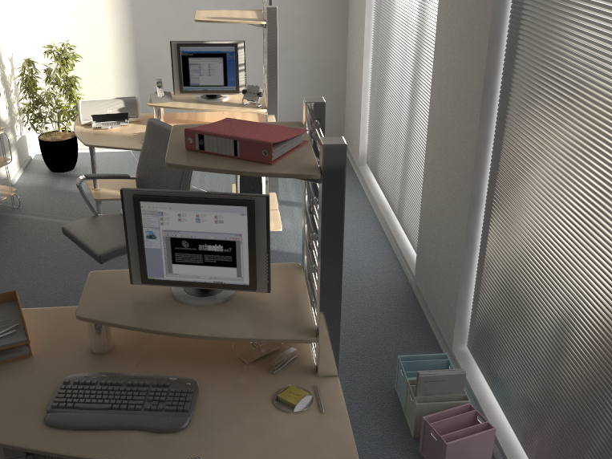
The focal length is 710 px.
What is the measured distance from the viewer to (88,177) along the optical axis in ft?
13.1

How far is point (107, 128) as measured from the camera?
196 inches

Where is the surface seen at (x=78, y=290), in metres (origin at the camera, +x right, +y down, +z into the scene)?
(-1.42, 0.38, 4.38)

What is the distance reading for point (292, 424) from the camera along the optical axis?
87.4 inches

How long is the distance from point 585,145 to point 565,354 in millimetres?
766

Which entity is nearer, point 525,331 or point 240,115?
point 525,331

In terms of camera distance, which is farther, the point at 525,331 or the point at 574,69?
the point at 525,331

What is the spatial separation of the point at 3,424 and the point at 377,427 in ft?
5.63

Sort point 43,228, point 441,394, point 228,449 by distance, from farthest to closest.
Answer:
point 43,228 > point 441,394 > point 228,449

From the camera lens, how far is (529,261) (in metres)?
2.92

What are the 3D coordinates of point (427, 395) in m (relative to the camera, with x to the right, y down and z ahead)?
(0.54, 0.74, 3.20)

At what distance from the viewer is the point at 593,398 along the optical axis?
2446 millimetres

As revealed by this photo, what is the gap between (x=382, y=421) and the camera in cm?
333

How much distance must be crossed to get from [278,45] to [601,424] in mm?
4938

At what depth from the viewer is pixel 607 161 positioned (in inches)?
90.5

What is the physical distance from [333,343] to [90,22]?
16.1 ft

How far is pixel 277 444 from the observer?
7.00 ft

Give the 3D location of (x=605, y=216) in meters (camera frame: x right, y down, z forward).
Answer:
(0.97, -0.04, 2.33)

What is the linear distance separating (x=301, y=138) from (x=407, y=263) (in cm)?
246

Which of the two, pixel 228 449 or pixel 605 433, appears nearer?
pixel 228 449

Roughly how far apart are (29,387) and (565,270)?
6.33 feet

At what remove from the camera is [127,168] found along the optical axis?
635 centimetres

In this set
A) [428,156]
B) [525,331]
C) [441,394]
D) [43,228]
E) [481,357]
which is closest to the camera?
[525,331]
